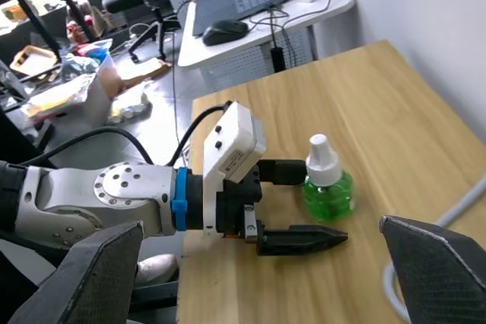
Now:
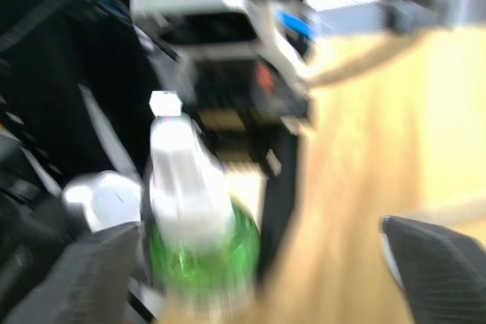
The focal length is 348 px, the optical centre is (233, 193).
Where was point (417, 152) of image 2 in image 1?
[370, 183]
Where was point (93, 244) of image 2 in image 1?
on the gripper
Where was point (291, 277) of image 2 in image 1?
out of view
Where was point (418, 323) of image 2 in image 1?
on the gripper
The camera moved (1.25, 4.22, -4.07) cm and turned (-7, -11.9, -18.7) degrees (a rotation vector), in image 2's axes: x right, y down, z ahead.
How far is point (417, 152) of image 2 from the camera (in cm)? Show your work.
Same point in image 1: (370, 183)
Lens distortion: small
With the camera's turn undone = (370, 183) rotated by (7, 11.9, 18.7) degrees = (464, 200)
Shift in y = 200 - 152 = 48 px
Pixels from centre = 200 - 193 = 7 px
Depth = (focal length * move down - pixels from centre * move ahead) / shift = (348 * 4.22 - 7 * (-4.07)) / 48 = (1468.56 - (-28.49)) / 48 = 1497.05 / 48 = 31.2 cm
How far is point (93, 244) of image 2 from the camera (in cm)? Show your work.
Same point in image 1: it moves with the camera, so can't triangulate
Depth by eye: about 8.0 cm
